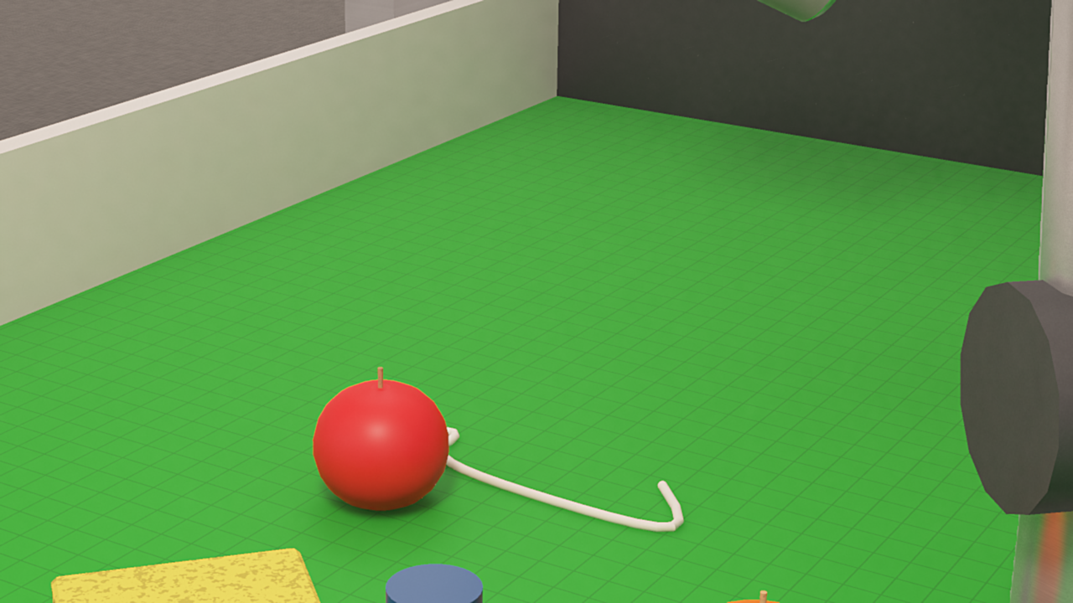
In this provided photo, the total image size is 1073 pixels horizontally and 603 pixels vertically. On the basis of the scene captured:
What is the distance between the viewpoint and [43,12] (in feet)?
19.255

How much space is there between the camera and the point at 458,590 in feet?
2.023

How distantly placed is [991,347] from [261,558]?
323mm

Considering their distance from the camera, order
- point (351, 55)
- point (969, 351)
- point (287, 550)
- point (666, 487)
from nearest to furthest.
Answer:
point (969, 351)
point (287, 550)
point (666, 487)
point (351, 55)

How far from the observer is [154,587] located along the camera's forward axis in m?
0.835

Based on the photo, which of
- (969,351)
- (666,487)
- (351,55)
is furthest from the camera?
(351,55)

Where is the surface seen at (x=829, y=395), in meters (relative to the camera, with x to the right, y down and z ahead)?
(0.167, 0.054, 1.141)

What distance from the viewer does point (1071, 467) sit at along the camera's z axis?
705mm

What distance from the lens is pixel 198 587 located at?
32.90 inches

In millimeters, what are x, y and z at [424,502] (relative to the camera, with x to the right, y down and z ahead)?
(-56, 101, 1005)

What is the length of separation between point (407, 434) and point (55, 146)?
39.2cm

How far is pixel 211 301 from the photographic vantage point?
1.270 metres

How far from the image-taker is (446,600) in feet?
2.004

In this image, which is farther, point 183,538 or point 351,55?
point 351,55

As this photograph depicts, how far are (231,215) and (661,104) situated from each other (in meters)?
0.462

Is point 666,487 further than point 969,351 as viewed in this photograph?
Yes

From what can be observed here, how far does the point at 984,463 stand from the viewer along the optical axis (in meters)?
0.761

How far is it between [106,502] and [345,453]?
0.130 metres

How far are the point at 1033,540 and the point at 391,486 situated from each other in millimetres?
333

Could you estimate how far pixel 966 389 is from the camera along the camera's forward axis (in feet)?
2.538

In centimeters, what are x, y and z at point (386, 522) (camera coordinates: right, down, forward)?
(-7.3, 10.8, 98.4)

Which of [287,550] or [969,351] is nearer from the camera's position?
[969,351]

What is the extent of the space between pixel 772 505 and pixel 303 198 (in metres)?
0.574
